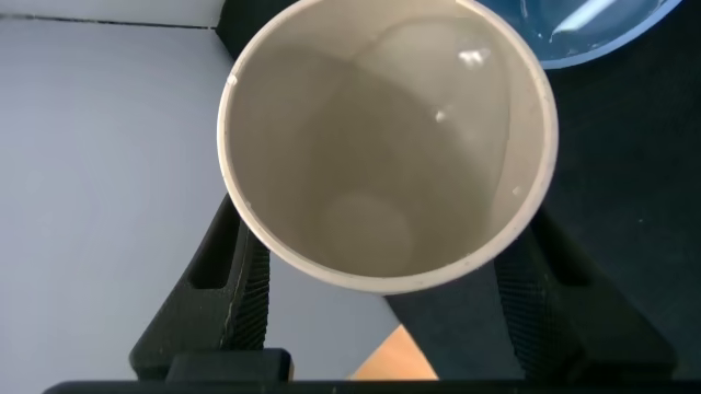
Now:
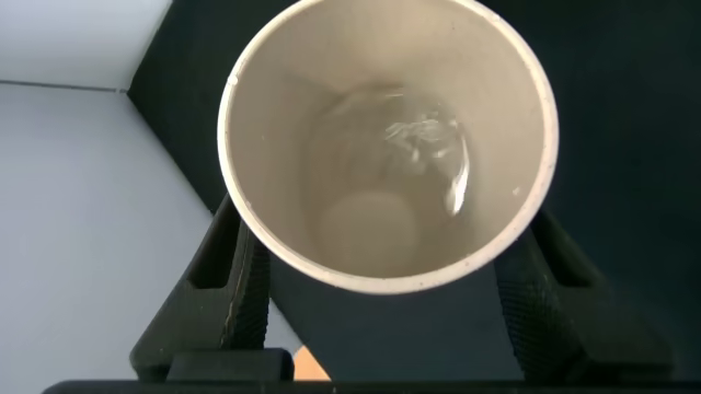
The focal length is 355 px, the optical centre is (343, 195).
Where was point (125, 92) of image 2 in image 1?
[214, 29]
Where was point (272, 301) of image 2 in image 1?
hidden
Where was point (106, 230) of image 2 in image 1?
[198, 186]
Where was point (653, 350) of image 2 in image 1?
on the gripper
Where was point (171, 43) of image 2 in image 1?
out of view
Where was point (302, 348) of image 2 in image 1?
[399, 327]
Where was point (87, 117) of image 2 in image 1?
[177, 59]
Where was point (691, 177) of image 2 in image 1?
out of view
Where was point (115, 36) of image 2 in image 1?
out of view
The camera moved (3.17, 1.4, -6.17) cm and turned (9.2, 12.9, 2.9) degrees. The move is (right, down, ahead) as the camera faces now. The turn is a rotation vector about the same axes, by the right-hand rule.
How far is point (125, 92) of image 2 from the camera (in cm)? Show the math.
In image 1: (214, 29)
Lens distortion: small
Corrected for the turn = (214, 29) rotated by (-9.2, -12.9, -2.9) degrees = (118, 89)
Disparity in x = 118 - 125 = -7 px, too small to triangulate
Depth ≈ 45.3 cm
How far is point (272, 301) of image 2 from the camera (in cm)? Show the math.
In image 1: hidden, so can't triangulate
Depth ≈ 39.8 cm
